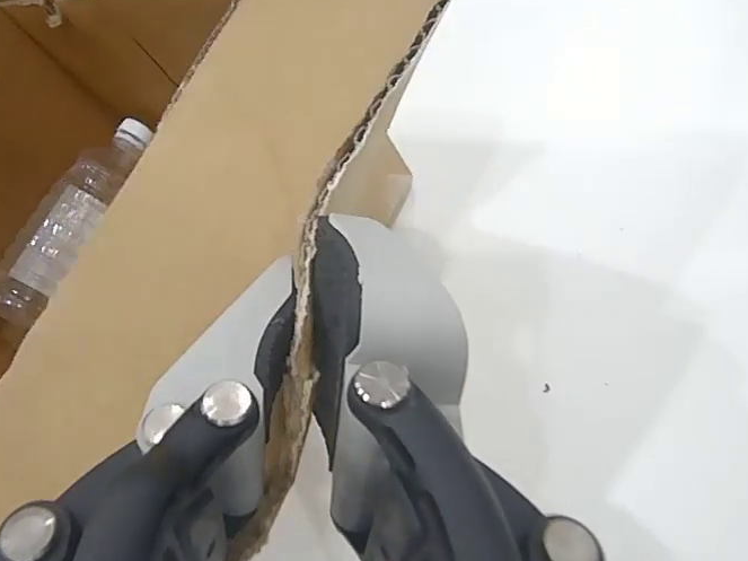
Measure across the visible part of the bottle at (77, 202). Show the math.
Physical span ≈ 17.9 cm
Endpoints: (1, 315), (133, 120)
Span in pixels = √((133 − 1)² + (315 − 120)²) = 235 px
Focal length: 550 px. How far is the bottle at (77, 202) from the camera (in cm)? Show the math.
Distance from the camera = focal length × physical span / span in pixels = 550 × 17.9 / 235 = 41.9 cm
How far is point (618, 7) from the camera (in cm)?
30.8
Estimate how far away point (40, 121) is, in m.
0.43
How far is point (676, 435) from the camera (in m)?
0.21
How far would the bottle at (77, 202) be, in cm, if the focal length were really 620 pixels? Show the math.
Distance from the camera = focal length × physical span / span in pixels = 620 × 17.9 / 235 = 47.2 cm
